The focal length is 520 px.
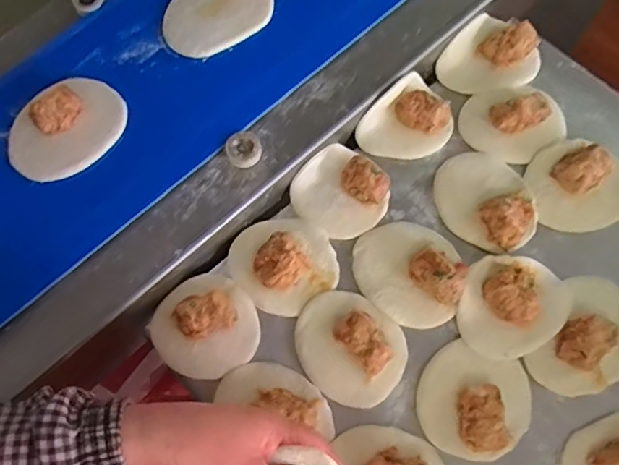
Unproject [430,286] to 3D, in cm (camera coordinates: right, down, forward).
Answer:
(10.0, 4.7, 44.4)

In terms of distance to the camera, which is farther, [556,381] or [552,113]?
[552,113]

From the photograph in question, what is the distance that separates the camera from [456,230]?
19.08 inches

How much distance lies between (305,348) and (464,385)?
0.132 m

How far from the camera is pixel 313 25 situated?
20.37 inches

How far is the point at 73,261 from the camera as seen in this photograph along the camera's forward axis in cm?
41.8

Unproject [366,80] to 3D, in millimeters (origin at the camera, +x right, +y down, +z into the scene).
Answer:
(51, -139, 510)

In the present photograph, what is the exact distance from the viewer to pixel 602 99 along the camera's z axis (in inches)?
21.64

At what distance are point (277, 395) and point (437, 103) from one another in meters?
0.302

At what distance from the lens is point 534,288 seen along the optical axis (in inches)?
17.31

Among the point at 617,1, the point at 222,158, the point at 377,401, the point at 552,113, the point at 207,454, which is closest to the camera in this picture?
the point at 207,454

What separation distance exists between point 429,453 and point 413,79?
13.22 inches

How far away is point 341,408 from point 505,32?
0.387 m

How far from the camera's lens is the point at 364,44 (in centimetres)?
52.0

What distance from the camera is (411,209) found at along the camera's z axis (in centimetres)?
49.6

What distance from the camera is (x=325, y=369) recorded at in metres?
0.421

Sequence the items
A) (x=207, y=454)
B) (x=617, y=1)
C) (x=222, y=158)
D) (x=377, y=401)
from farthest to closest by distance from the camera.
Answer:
(x=617, y=1) → (x=222, y=158) → (x=377, y=401) → (x=207, y=454)

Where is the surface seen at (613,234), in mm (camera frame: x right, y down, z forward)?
(271, 4, 495)

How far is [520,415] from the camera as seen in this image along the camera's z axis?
0.420 m

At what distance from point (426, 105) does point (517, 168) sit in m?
0.103

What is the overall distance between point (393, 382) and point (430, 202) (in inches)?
6.76

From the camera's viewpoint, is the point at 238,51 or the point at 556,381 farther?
the point at 238,51
